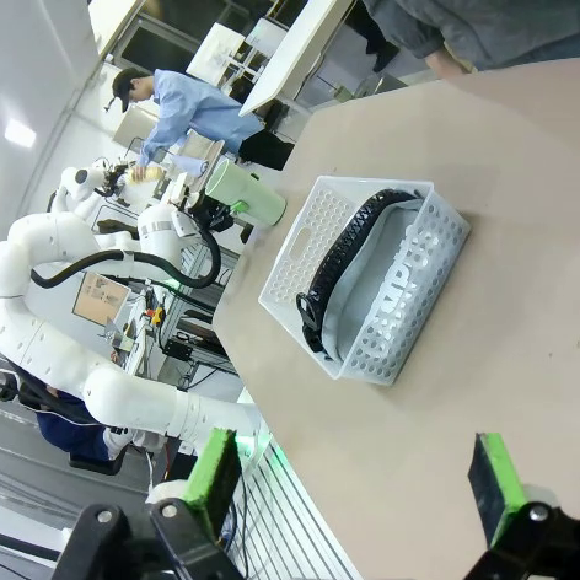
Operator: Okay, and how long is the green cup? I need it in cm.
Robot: About 17.4 centimetres.
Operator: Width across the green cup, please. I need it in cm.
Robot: Something like 8.2 centimetres.
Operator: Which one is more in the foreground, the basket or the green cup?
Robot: The closer one is the basket.
